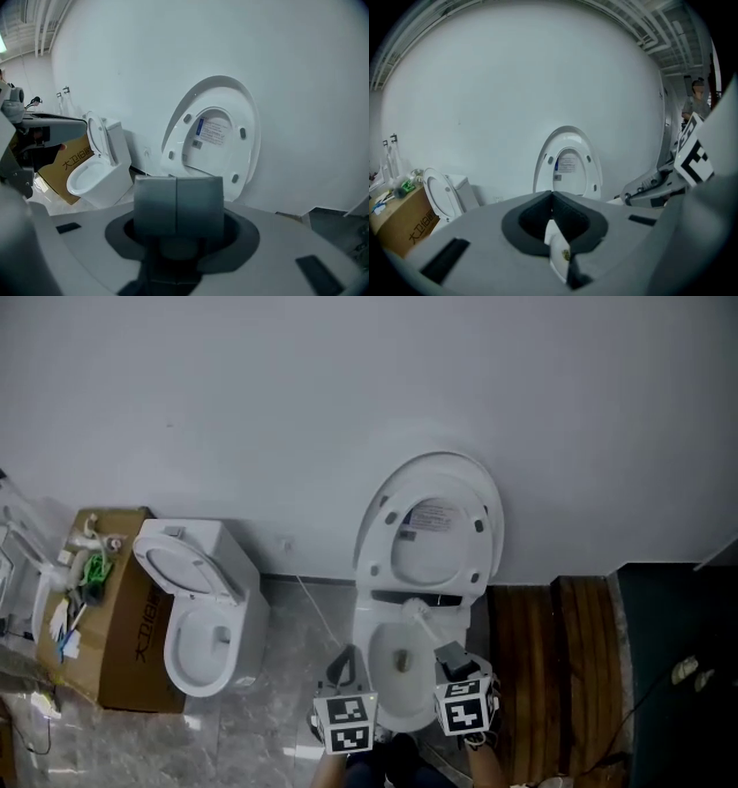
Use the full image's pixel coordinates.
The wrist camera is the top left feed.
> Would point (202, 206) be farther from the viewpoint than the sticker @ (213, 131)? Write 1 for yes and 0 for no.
0
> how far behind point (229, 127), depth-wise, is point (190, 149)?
roughly 10.7 centimeters
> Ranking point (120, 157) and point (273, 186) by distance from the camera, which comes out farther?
point (120, 157)
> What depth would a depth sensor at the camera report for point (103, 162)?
roughly 76.0 centimeters
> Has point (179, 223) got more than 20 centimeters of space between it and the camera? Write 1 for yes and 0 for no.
0
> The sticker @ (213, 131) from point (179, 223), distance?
roughly 41.6 centimeters
